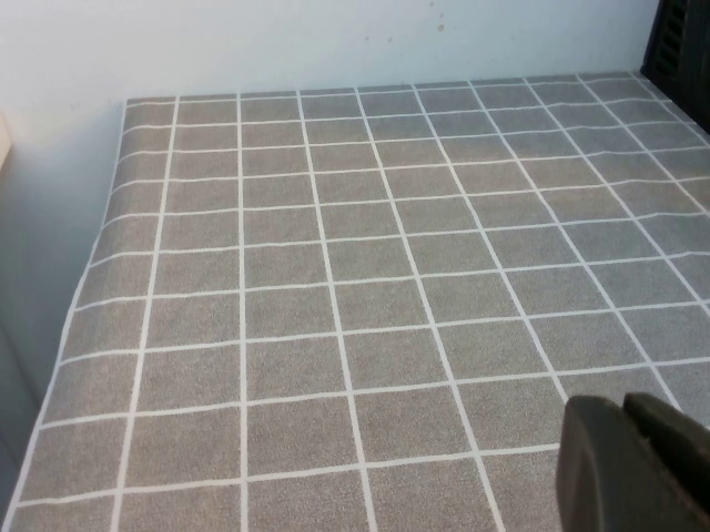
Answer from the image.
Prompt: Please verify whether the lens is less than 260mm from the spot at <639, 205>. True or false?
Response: False

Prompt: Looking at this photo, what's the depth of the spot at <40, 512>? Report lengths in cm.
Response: 26.3cm

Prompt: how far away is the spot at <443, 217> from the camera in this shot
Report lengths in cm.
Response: 41.8cm

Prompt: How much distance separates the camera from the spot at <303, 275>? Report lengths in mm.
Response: 374mm

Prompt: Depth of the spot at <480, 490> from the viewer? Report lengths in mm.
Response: 273mm

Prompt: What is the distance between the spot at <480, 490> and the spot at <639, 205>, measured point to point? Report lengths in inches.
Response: 9.5in

